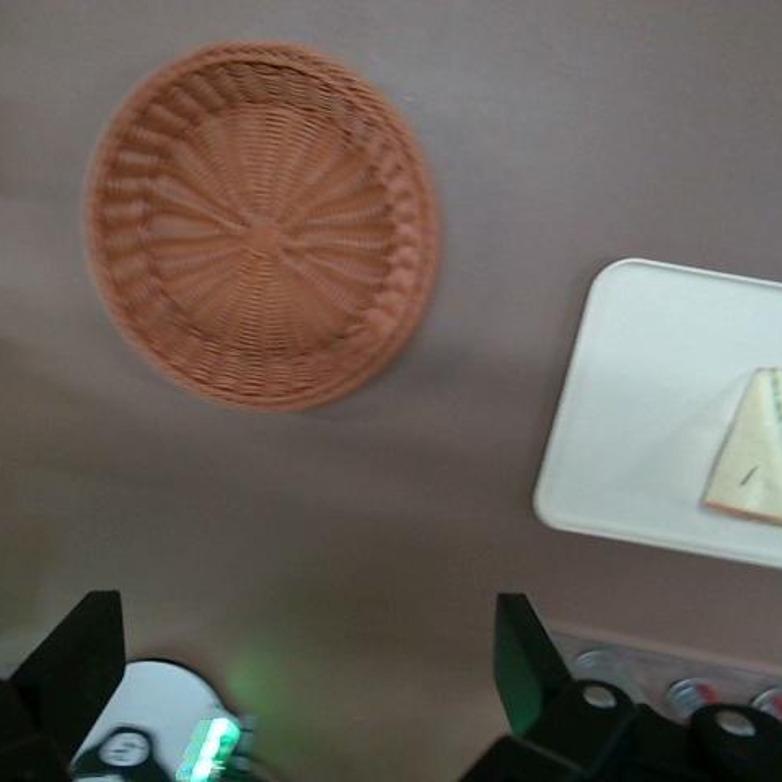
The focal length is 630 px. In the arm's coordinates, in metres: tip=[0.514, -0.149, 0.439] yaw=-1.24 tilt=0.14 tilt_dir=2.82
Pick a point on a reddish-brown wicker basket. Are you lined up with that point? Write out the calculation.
Reddish-brown wicker basket: pixel (263, 225)
Going straight down, the gripper lands at: (382, 335)
Offset right in the picture: about -0.105 m
Offset up in the picture: about 0.090 m
Picture right, in the arm's axes = (cos(yaw), sin(yaw)) = (cos(-1.24), sin(-1.24)) = (0.325, -0.946)
Picture up, in the arm's axes = (-sin(yaw), cos(yaw)) = (0.946, 0.325)
Move = offset right * picture right + offset up * picture up = -0.105 * (0.325, -0.946) + 0.090 * (0.946, 0.325) = (0.051, 0.129) m
New position = tip + move = (0.514, -0.149) + (0.051, 0.129) = (0.565, -0.020) m
Length of the move = sqrt(0.051^2 + 0.129^2) = 0.139 m
Lined up (within 0.02 m)? 0.139 >= 0.02, so no
